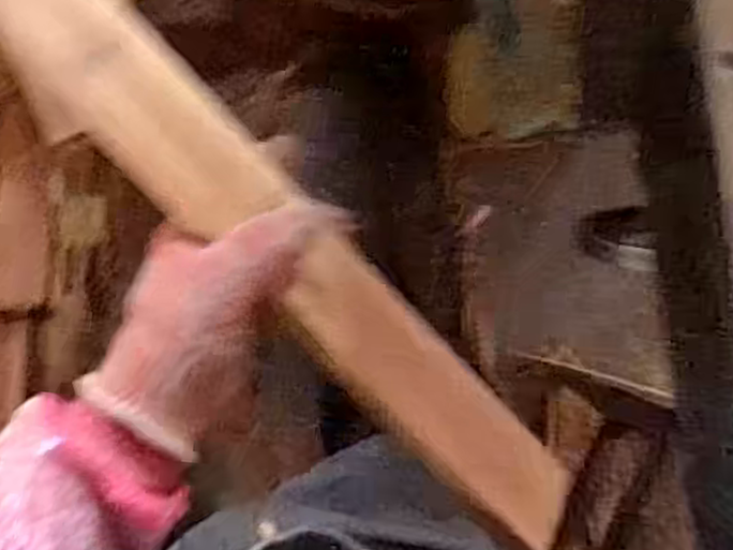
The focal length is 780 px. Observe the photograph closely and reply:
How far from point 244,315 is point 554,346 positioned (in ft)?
3.121

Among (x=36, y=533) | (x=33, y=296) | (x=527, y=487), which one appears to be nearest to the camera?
(x=36, y=533)

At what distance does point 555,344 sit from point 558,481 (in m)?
0.834

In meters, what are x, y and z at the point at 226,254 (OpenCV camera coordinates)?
(-0.062, -0.009, 0.342)

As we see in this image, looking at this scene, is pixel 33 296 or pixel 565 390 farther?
pixel 565 390

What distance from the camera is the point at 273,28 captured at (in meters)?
1.222

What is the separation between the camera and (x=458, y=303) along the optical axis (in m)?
1.316

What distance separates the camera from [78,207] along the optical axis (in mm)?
763

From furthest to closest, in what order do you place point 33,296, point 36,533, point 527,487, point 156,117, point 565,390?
point 565,390 → point 33,296 → point 527,487 → point 156,117 → point 36,533

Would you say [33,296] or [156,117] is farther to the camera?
[33,296]

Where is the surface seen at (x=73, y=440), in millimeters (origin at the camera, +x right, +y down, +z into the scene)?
(-125, 71, 327)

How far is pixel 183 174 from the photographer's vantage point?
35.9 centimetres

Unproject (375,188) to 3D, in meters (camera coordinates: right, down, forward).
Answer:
(0.011, -0.145, 1.311)

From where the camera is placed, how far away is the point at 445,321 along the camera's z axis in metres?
1.309

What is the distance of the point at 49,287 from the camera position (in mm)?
758

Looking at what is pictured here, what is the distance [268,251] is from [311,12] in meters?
0.958

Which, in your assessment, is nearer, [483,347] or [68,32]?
[68,32]

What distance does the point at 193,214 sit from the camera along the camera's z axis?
358 millimetres

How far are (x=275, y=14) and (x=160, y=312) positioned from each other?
3.189 feet

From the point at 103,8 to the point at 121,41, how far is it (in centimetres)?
2.0

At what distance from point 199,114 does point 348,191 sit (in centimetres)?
96.7

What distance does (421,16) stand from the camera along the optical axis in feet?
3.938

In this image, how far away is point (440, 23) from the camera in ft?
3.912
